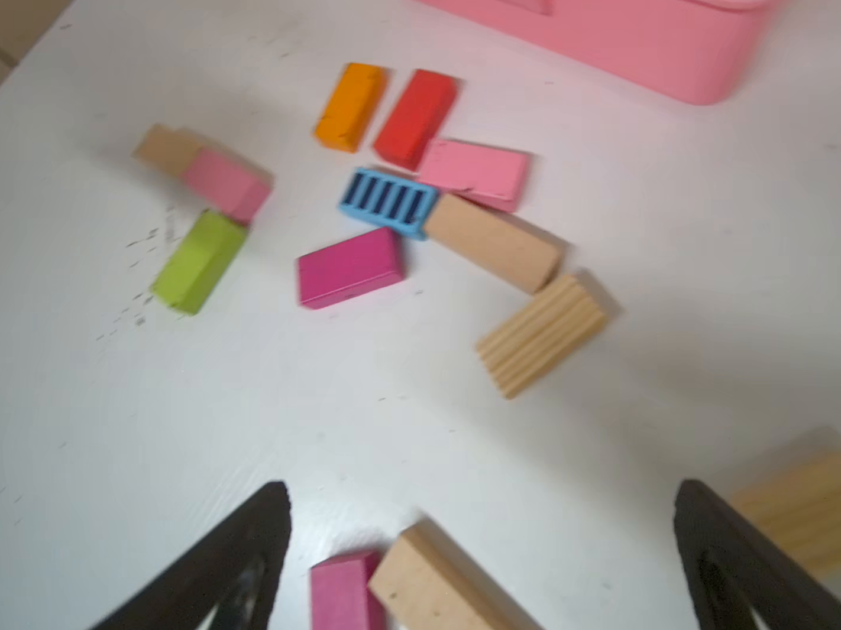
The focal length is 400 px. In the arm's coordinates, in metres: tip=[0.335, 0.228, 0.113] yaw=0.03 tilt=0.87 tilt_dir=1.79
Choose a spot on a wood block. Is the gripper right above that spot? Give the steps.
Wood block: at (442, 592)
Spot straight below the gripper: (522, 482)
Offset right in the picture ≈ -0.035 m
Offset up in the picture ≈ -0.041 m
Picture right, in the arm's axes = (cos(yaw), sin(yaw)) = (cos(0.03), sin(0.03)) = (1.000, 0.030)
Picture up, in the arm's axes = (-sin(yaw), cos(yaw)) = (-0.030, 1.000)
Move = offset right * picture right + offset up * picture up = -0.035 * (1.000, 0.030) + (-0.041) * (-0.030, 1.000) = (-0.034, -0.042) m
Target = tip + move = (0.335, 0.228) + (-0.034, -0.042) = (0.301, 0.186) m
Length of the move = sqrt((-0.034)^2 + (-0.042)^2) = 0.054 m
Lined up (within 0.02 m)? 0.054 >= 0.02, so no
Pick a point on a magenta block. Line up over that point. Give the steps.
Magenta block: at (343, 601)
Spot straight below the gripper: (522, 482)
Offset right in the picture ≈ -0.081 m
Offset up in the picture ≈ -0.047 m
Picture right, in the arm's axes = (cos(yaw), sin(yaw)) = (cos(0.03), sin(0.03)) = (1.000, 0.030)
Picture up, in the arm's axes = (-sin(yaw), cos(yaw)) = (-0.030, 1.000)
Move = offset right * picture right + offset up * picture up = -0.081 * (1.000, 0.030) + (-0.047) * (-0.030, 1.000) = (-0.080, -0.049) m
Target = tip + move = (0.335, 0.228) + (-0.080, -0.049) = (0.255, 0.179) m
Length of the move = sqrt((-0.080)^2 + (-0.049)^2) = 0.094 m
Lined up already (within 0.02 m)? 0.094 >= 0.02, so no
